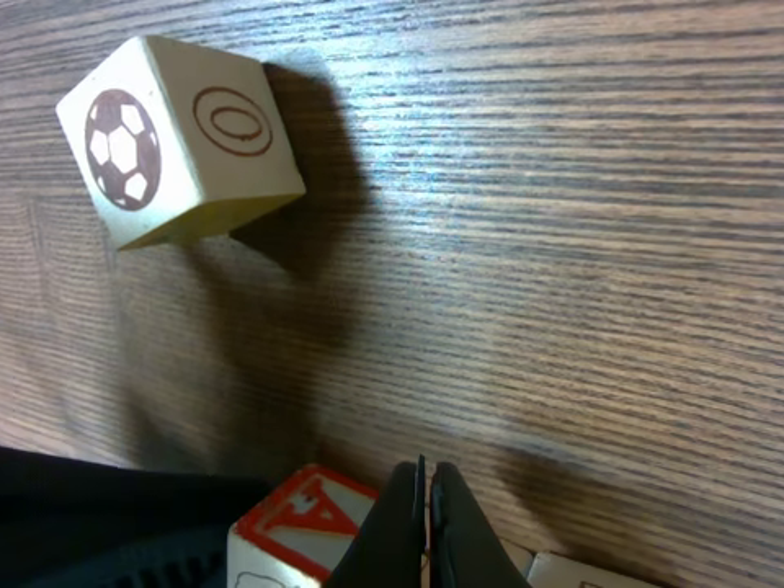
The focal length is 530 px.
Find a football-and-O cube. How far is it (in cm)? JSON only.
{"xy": [180, 139], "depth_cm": 9.1}
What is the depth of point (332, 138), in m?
0.11
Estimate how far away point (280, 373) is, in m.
0.13
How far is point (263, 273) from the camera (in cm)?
12.9
